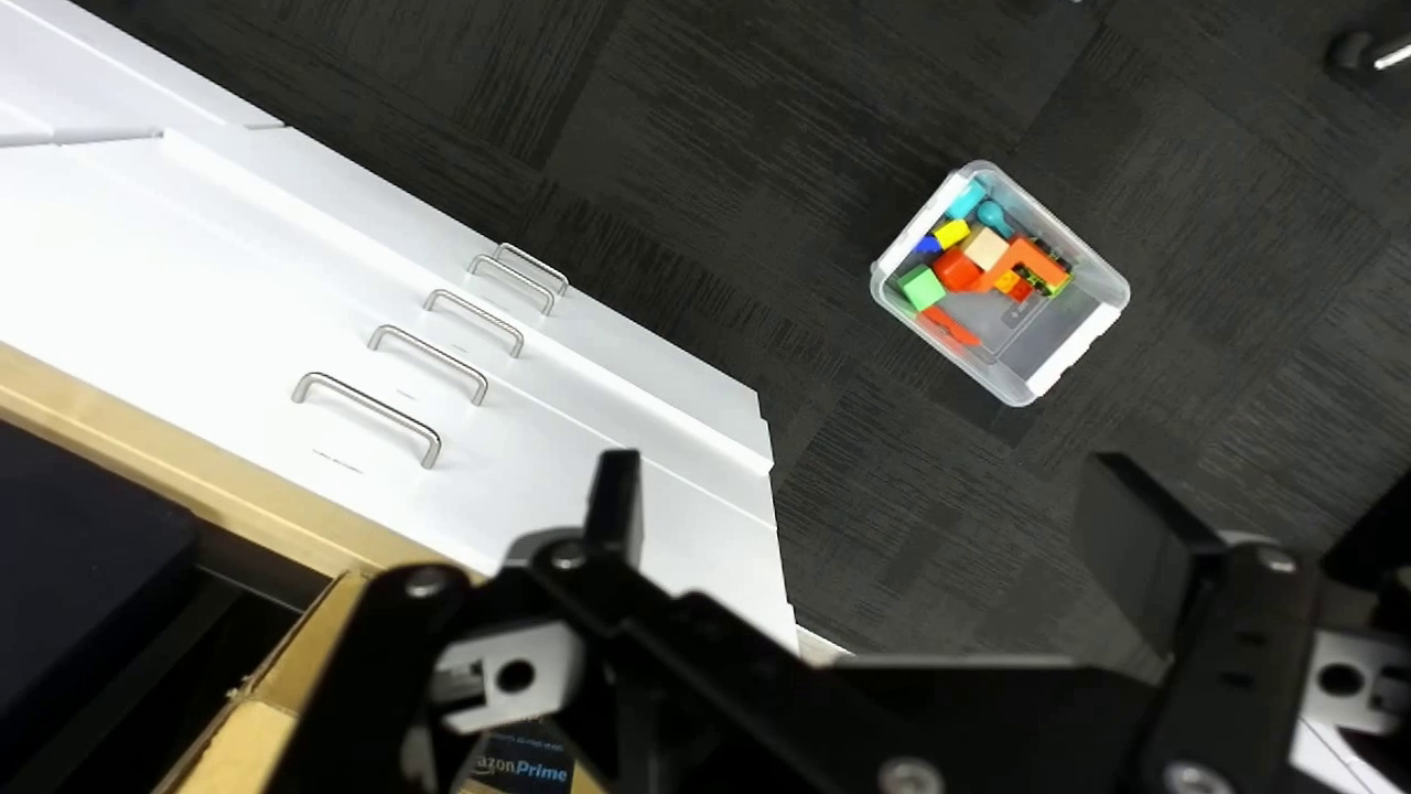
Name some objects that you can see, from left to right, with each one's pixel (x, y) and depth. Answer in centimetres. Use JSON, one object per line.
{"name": "white drawer cabinet", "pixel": [130, 270], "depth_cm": 63.1}
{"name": "green toy block", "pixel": [921, 286], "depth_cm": 131.7}
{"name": "orange toy block", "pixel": [955, 270], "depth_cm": 130.8}
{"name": "yellow toy block", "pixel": [984, 247], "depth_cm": 129.8}
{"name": "orange toy block", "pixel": [1022, 250], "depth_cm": 129.8}
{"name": "clear plastic bin", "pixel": [1024, 349], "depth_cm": 136.0}

